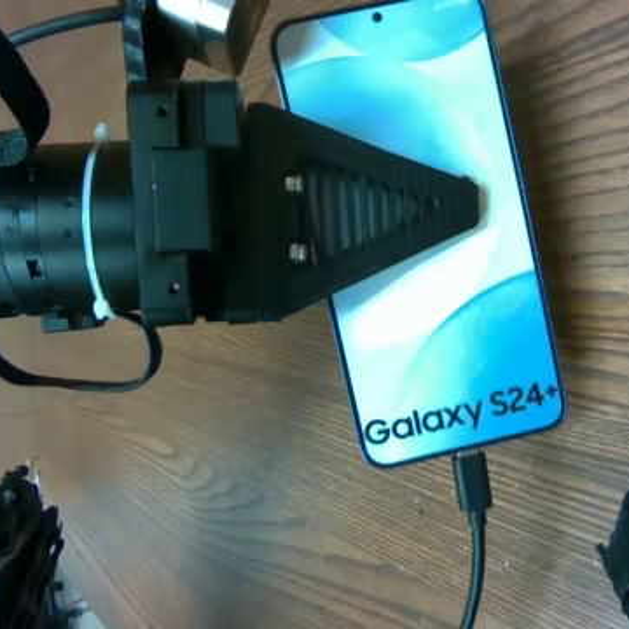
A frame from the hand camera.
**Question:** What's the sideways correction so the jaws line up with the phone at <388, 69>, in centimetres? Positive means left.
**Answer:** -1.5

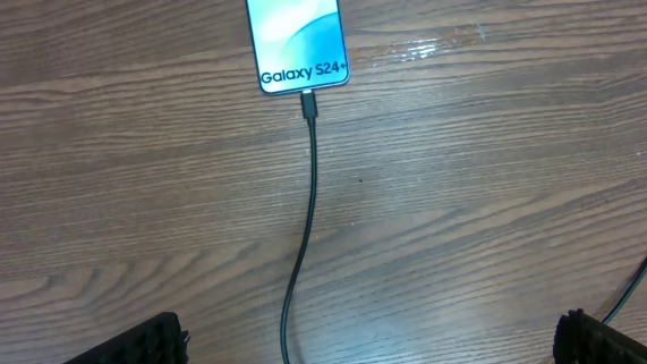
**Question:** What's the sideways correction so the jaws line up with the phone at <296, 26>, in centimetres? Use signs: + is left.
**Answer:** 5.4

